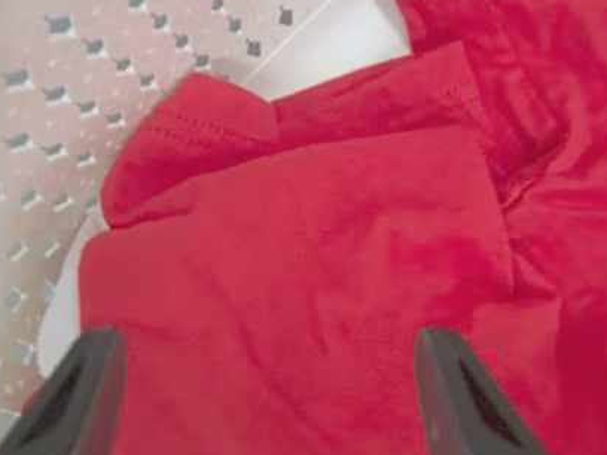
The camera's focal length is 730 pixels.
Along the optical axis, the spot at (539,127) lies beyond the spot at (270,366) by 52 millimeters.
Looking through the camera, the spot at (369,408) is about 165 millimeters away.
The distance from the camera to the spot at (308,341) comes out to 165 millimeters.
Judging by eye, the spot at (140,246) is 158 millimeters from the camera.
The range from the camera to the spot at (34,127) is 150 millimeters.
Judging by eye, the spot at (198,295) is 155 millimeters from the camera.
